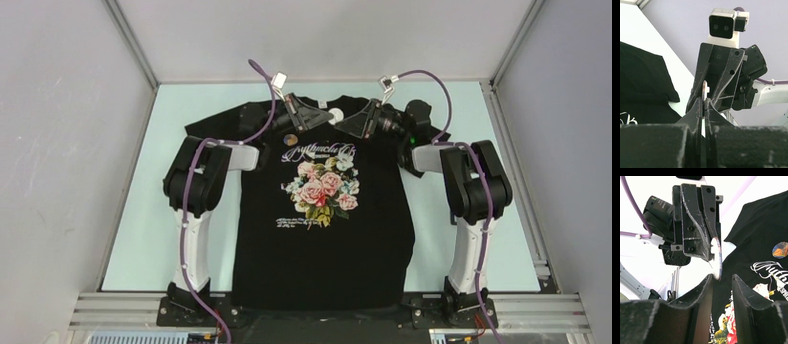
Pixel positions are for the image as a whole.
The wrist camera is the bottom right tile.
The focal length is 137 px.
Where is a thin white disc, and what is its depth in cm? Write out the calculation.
Location: (716, 258)
Opposite edges: (714, 278), (716, 237)
Span in the image = √((716 − 714)² + (278 − 237)²) = 41 px
Real span ≈ 4.3 cm
Depth = focal length × real span ÷ span in the image = 137 × 4.3 ÷ 41 = 14.4 cm
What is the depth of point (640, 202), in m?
0.632
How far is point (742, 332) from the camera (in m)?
0.070
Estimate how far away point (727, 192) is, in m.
0.698
